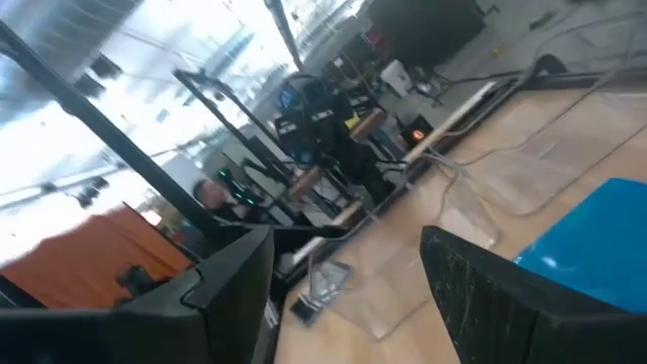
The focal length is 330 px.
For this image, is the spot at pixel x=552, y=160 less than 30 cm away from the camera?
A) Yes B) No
B
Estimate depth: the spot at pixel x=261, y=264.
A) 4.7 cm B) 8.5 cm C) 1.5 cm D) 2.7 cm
B
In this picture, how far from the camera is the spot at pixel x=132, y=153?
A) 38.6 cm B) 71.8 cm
B
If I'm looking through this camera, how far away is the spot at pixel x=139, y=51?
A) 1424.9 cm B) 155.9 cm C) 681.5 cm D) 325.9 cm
D
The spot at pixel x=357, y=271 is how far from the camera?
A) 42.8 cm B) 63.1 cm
B
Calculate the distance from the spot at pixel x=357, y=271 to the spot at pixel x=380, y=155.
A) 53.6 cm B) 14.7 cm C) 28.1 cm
C
